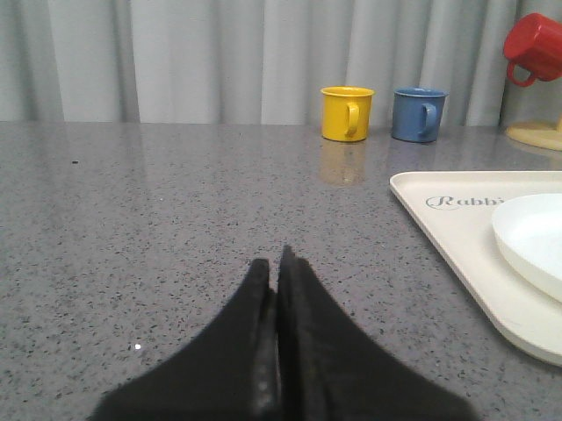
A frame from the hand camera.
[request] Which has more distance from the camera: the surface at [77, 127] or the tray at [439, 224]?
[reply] the surface at [77, 127]
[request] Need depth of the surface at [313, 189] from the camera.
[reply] about 17.5 inches
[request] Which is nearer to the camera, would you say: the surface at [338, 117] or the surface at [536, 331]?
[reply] the surface at [536, 331]
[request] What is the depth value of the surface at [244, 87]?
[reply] about 27.6 inches
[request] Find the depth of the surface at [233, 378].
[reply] about 2.5 inches
